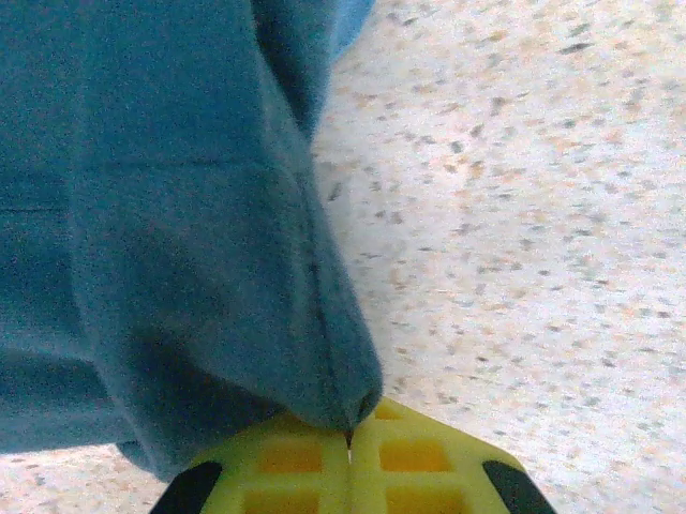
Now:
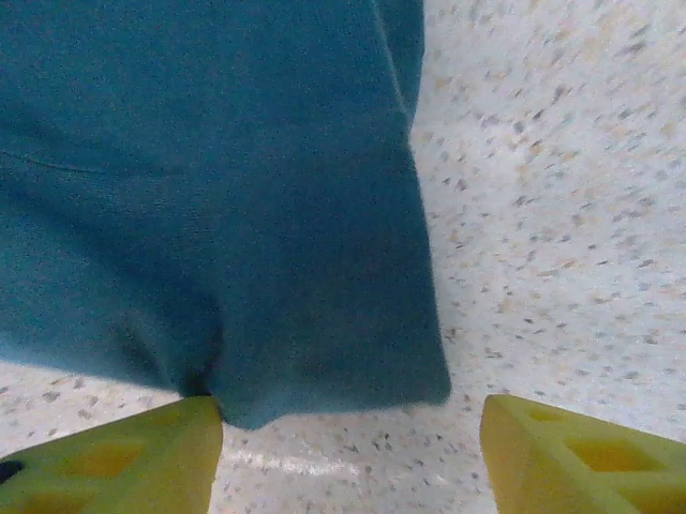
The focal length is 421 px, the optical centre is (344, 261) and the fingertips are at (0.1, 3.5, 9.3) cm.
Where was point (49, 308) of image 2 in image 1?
out of view
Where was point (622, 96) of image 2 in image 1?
[565, 103]
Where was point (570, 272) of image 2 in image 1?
[524, 302]
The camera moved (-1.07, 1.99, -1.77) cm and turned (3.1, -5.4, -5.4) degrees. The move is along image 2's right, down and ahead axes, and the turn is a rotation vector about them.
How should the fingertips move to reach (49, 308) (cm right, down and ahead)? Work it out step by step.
In image 1: out of view, so can't triangulate
Depth by eye: about 11.7 cm
Right of the camera = (x - centre x) * depth / focal length = (49 - 344) * 11.7 / 421 = -8.2 cm
Down from the camera = (y - centre y) * depth / focal length = (308 - 261) * 11.7 / 421 = 1.3 cm
From the fingertips = (right, down, depth) - fingertips = (-8.2, 1.3, 11.7) - (0.1, 3.5, 9.3) = (-8.3, -2.2, 2.4) cm
If I closed now, would that point be between the fingertips? no
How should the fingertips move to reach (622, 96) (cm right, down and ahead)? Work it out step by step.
In image 1: (565, 103)
Lens distortion: small
With the camera's turn undone = (565, 103) rotated by (-3.1, 5.4, 5.4) degrees = (628, 144)
Shift in y = 144 - 96 = 48 px
Pixels from centre = 144 - 261 = -117 px
Depth = (focal length * move down - pixels from centre * move ahead) / shift = (421 * 1.99 - (-117) * (-1.77)) / 48 = (837.79 - 207.09) / 48 = 630.7 / 48 = 13.1 cm
Right of the camera: about 8.8 cm
Down from the camera: about -5.2 cm
From the fingertips = (right, down, depth) - fingertips = (8.8, -5.2, 13.1) - (0.1, 3.5, 9.3) = (8.7, -8.7, 3.8) cm
If I closed now, would that point be between the fingertips? no
